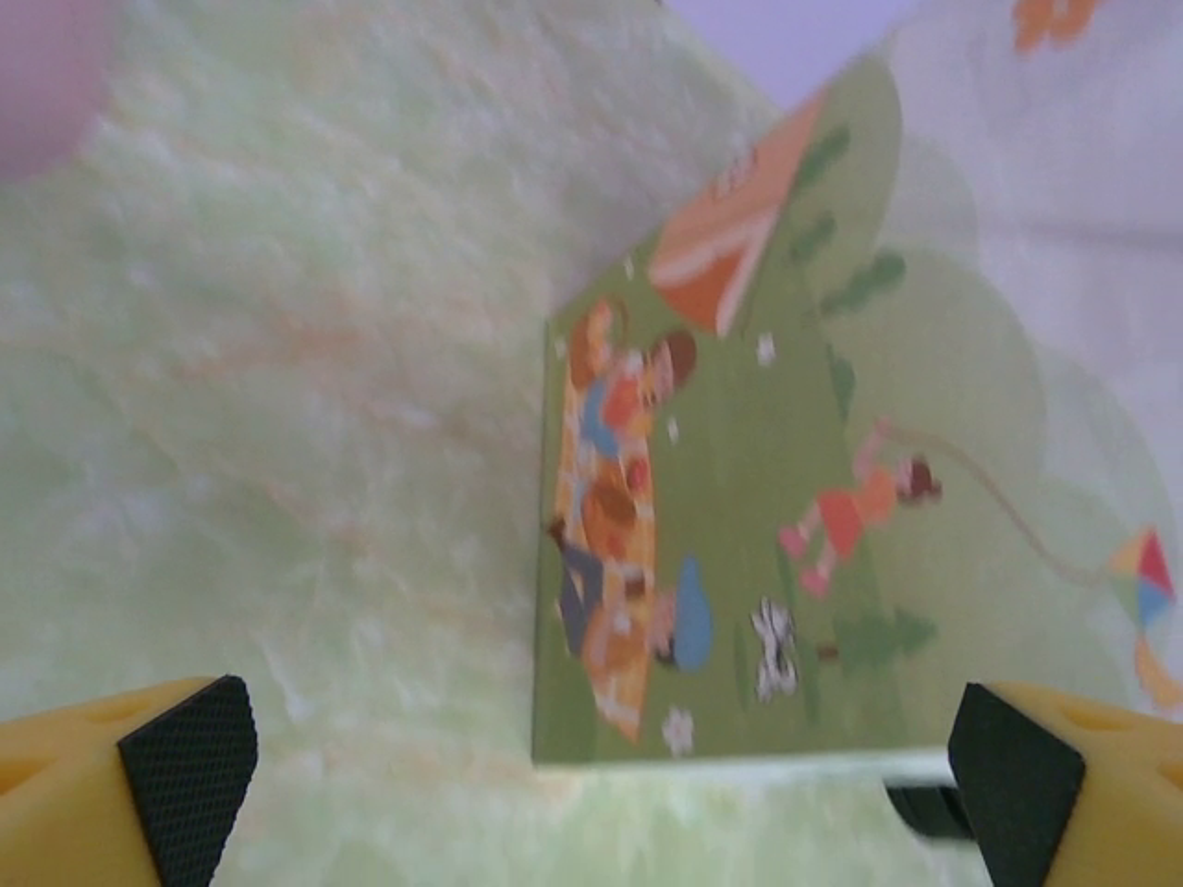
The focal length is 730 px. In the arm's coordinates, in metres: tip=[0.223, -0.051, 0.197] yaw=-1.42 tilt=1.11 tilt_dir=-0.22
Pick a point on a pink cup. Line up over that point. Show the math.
Pink cup: pixel (56, 41)
Going straight down, the gripper lands at: (256, 750)
Offset right in the picture: about -0.126 m
Offset up in the picture: about 0.238 m
Picture right, in the arm's axes = (cos(yaw), sin(yaw)) = (cos(-1.42), sin(-1.42)) = (0.150, -0.989)
Picture up, in the arm's axes = (-sin(yaw), cos(yaw)) = (0.989, 0.150)
Move = offset right * picture right + offset up * picture up = -0.126 * (0.150, -0.989) + 0.238 * (0.989, 0.150) = (0.216, 0.160) m
New position = tip + move = (0.223, -0.051) + (0.216, 0.160) = (0.439, 0.109) m
Distance to move = sqrt(0.216^2 + 0.160^2) = 0.269 m
Lined up before the move (within 0.02 m)? 0.269 >= 0.02, so no
